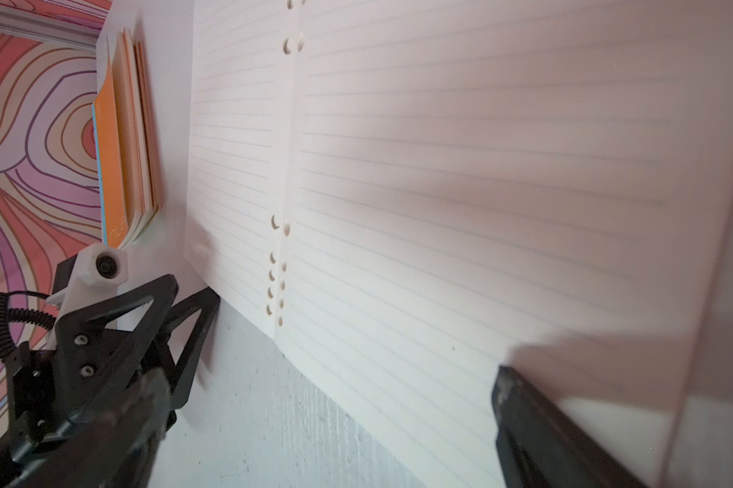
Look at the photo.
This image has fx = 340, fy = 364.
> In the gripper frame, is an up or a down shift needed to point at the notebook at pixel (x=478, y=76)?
Up
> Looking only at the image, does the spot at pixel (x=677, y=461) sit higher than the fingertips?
No
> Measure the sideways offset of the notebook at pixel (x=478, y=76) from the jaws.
Right by 1.6 inches
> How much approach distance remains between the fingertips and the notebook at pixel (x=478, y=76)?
Around 1.7 inches
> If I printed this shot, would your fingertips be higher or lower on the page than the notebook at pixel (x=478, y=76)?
Lower
